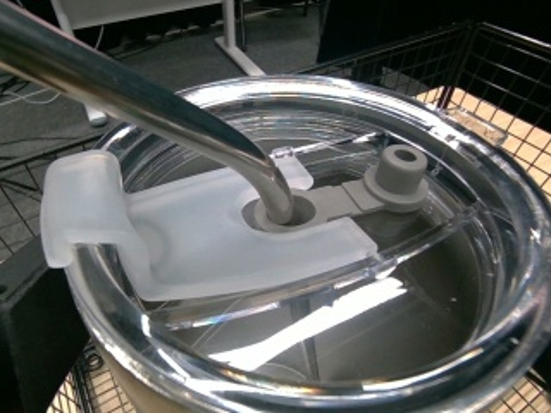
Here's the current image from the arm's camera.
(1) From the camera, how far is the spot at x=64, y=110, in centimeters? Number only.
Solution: 163.1
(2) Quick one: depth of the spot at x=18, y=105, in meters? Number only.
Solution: 1.647
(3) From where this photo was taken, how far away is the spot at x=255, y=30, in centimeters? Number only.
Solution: 230.2
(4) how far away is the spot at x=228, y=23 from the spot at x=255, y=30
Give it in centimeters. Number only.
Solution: 41.8
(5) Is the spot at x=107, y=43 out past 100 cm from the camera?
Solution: yes
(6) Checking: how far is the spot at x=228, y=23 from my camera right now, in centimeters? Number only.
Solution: 192.7
